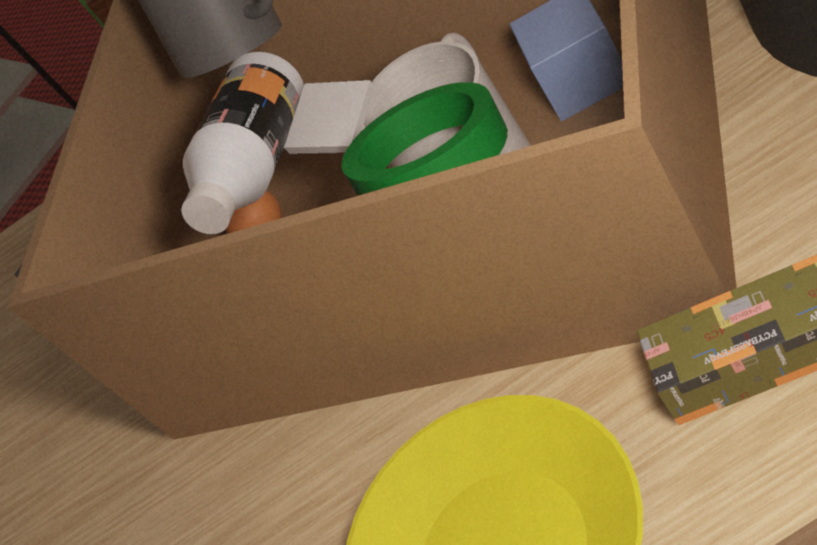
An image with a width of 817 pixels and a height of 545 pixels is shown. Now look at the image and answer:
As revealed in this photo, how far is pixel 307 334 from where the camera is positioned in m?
0.73

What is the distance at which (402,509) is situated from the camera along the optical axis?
0.71 meters

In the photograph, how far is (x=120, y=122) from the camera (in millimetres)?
867

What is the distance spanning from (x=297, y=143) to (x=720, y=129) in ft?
0.90

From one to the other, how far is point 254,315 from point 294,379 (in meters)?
0.07

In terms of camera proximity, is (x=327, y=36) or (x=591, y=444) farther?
(x=327, y=36)

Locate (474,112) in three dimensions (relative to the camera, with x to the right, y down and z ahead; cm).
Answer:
(3.8, -9.1, 68.9)

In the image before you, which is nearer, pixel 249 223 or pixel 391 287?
pixel 391 287

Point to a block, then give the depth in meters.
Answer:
(569, 54), 0.809 meters

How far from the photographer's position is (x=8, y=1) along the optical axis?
3.11 metres

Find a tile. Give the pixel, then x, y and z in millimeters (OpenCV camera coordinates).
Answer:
(328,117), at (-53, -103, 801)

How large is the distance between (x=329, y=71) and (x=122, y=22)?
0.16 m

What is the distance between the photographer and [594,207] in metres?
0.62

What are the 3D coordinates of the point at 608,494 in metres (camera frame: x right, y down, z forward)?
(0.107, 0.118, 0.646)

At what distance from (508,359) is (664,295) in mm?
111

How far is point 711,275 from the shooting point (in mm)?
656

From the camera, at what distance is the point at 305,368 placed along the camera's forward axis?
76.3 centimetres

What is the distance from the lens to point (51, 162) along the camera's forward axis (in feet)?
8.32

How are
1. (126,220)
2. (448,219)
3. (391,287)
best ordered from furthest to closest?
(126,220) → (391,287) → (448,219)
